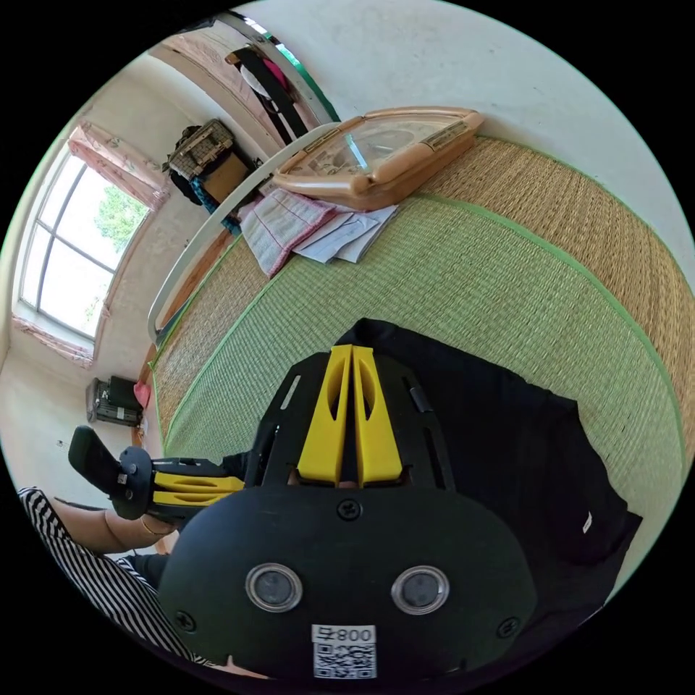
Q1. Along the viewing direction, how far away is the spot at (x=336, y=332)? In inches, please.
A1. ~9.3 in.

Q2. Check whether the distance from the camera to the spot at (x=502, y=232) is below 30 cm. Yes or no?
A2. Yes.

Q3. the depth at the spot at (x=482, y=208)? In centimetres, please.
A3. ~19.6 cm.

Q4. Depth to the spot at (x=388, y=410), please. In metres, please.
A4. ~0.079 m.

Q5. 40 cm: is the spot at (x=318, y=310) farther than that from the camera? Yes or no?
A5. No.

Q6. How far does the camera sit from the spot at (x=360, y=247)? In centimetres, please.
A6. ~25.1 cm.

